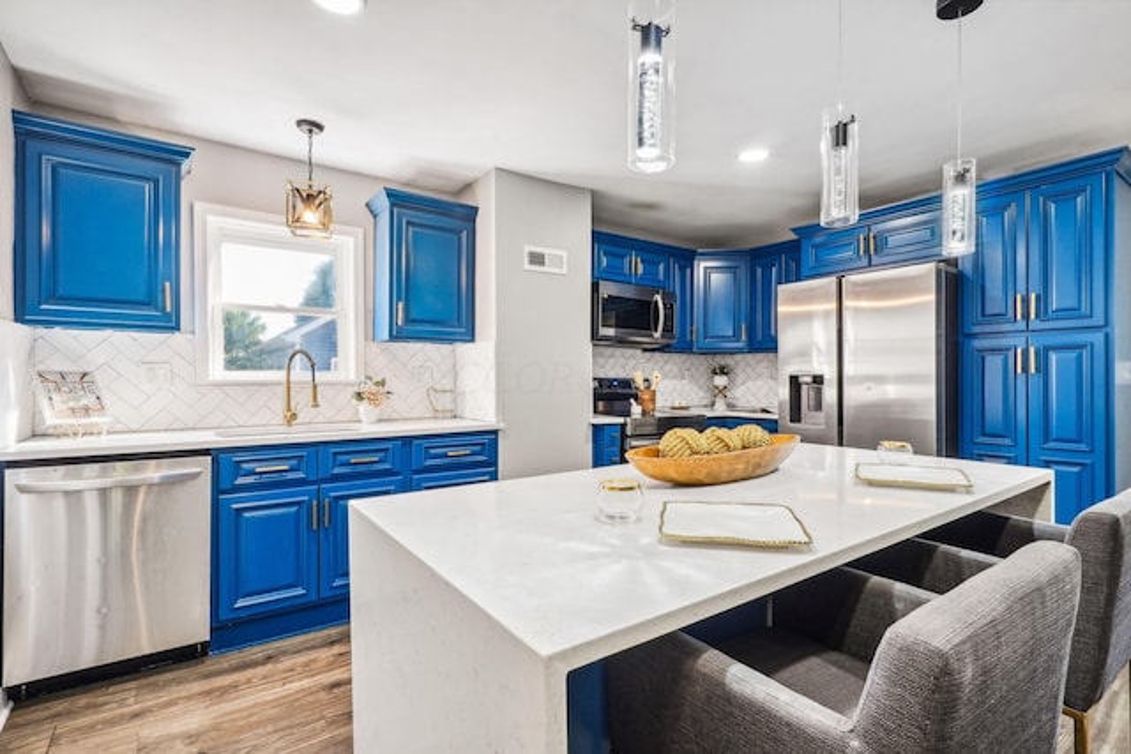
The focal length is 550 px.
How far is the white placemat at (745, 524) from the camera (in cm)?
110.8
